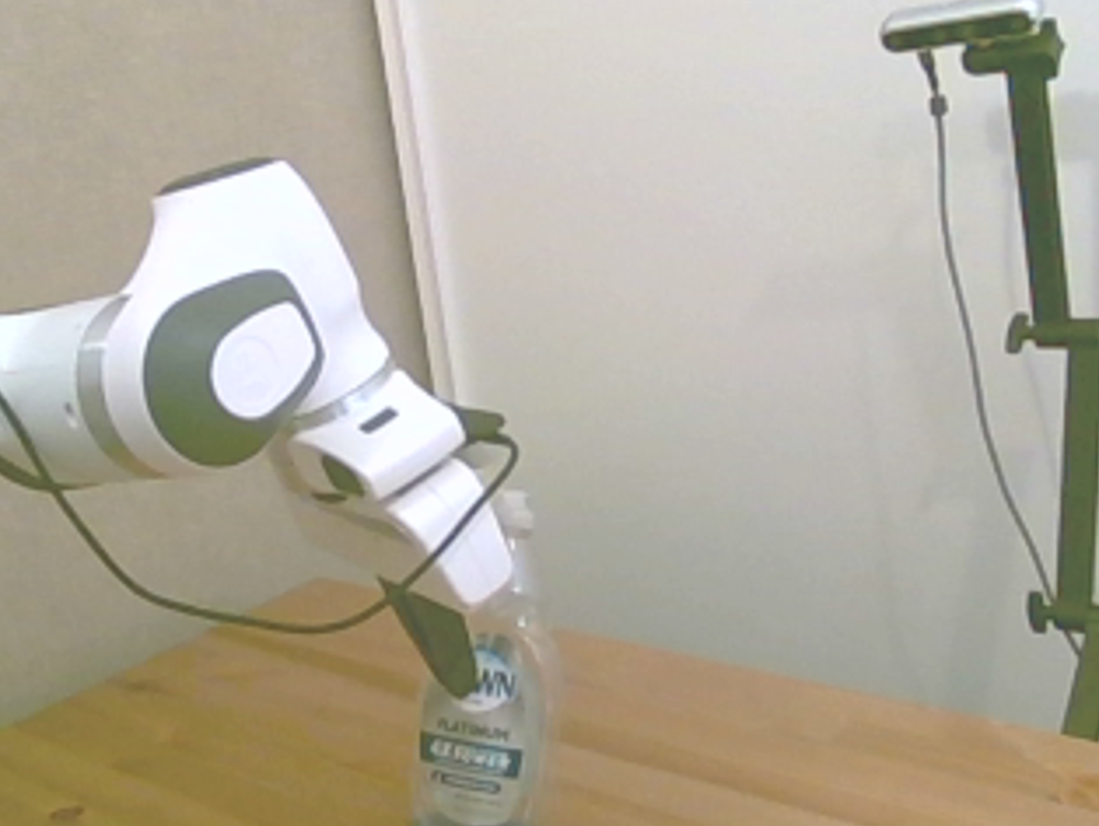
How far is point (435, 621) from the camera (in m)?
0.812
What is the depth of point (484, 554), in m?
0.726
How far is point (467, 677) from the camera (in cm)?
84.2
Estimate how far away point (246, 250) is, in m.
0.682
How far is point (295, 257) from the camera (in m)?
0.702
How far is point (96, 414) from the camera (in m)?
0.650
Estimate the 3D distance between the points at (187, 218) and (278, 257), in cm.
4.8
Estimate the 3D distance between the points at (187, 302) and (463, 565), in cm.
19.6
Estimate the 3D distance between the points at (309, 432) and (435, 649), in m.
0.170
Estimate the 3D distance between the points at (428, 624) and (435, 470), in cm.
12.7
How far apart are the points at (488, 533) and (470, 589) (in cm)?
3.1
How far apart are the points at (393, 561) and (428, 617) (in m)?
0.051
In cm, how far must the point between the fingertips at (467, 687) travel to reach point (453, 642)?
4.3
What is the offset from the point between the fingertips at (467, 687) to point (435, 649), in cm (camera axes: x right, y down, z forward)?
-1.8, -2.8, -2.9
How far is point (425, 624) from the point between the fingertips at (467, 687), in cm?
6.3
